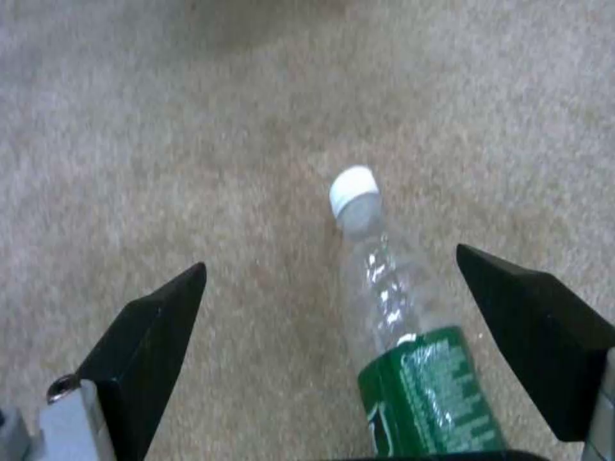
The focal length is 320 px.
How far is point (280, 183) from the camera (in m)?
0.24
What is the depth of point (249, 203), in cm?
23.6
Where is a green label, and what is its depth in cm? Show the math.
Pixel: (423, 401)
Endpoints: (367, 414), (479, 387)
Apparent size = √((479 - 367)² + (414 - 387)²) = 115 px
Actual size ≈ 5.1 cm
Distance = focal length · actual size / apparent size = 320 · 5.1 / 115 = 14.2 cm
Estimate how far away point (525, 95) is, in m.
0.28
